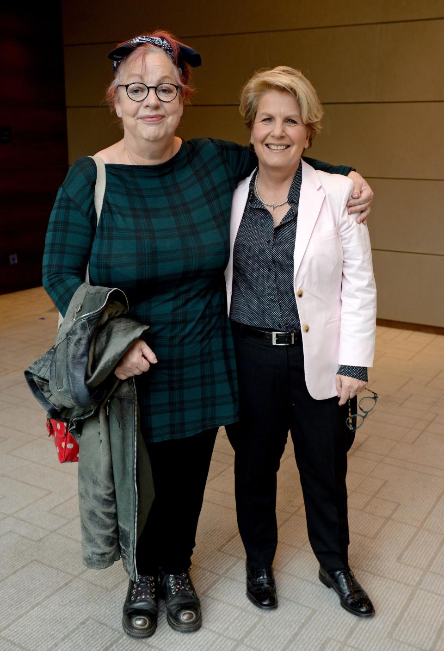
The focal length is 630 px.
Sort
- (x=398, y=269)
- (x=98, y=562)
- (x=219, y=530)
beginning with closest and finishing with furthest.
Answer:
(x=98, y=562) < (x=219, y=530) < (x=398, y=269)

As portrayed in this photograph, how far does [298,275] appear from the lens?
6.08 feet

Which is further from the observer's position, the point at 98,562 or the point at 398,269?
the point at 398,269

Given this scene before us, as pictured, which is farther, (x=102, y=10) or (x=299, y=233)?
(x=102, y=10)

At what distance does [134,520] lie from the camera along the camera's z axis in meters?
1.81

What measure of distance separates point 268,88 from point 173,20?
5.14m

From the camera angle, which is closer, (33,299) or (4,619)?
(4,619)

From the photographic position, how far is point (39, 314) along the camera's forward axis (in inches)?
238

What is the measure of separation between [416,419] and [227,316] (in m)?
2.19

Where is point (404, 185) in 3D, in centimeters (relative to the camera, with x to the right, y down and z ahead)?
(160, -123, 558)

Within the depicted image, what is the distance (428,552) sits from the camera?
2.48 meters

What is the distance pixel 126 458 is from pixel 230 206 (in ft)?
2.66

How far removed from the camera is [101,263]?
5.67ft

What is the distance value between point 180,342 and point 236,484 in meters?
0.65

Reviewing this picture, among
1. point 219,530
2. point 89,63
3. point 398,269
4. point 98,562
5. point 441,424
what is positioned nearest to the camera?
point 98,562

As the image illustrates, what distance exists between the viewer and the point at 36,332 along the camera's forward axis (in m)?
5.42

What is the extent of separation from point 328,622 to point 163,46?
6.06 ft

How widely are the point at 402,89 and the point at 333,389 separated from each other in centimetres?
420

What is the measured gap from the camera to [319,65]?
571cm

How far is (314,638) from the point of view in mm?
2014

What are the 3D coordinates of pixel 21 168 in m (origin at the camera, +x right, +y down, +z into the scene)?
(-2.19, -1.71, 6.93)

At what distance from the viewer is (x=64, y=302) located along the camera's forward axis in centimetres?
172

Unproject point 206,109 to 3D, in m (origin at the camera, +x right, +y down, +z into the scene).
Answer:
(-0.15, -2.17, 6.37)
